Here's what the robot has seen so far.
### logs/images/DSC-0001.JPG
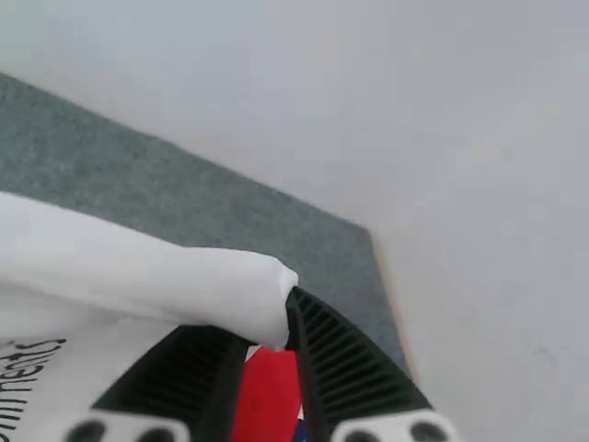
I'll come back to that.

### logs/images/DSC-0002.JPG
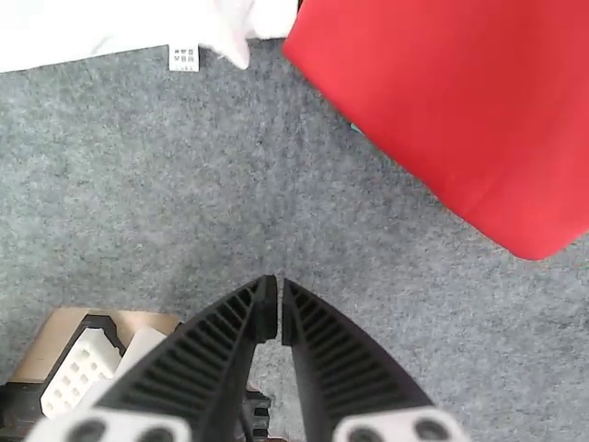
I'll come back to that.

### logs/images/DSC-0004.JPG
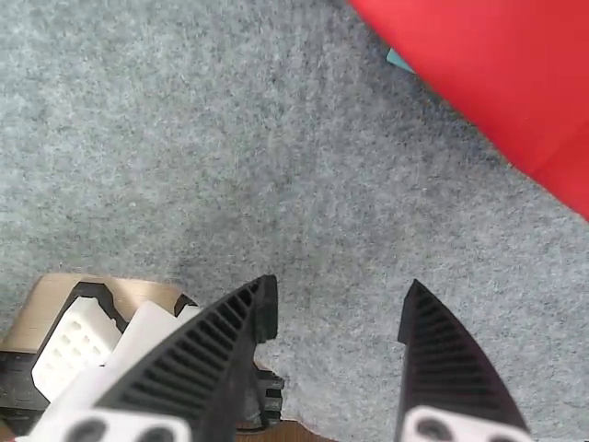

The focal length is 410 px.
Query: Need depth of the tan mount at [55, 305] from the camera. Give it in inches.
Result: 8.9 inches
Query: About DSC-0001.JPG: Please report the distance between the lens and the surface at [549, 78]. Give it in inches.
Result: 21.8 inches
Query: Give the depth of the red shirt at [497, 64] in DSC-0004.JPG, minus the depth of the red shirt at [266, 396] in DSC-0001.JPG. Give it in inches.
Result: -9.1 inches
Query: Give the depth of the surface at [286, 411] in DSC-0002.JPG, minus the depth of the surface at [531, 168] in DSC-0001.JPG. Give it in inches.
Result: -12.1 inches
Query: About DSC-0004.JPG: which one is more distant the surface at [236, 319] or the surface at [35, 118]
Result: the surface at [35, 118]
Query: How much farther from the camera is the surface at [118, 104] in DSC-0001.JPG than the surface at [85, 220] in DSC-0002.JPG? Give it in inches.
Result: 12.6 inches
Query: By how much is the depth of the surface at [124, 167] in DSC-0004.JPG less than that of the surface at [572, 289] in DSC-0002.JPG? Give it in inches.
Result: 2.6 inches
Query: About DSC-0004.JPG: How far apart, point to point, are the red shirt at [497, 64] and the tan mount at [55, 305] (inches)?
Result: 9.3 inches
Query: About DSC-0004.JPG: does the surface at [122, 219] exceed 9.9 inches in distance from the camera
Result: nope
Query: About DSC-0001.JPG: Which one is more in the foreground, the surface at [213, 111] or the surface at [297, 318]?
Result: the surface at [297, 318]
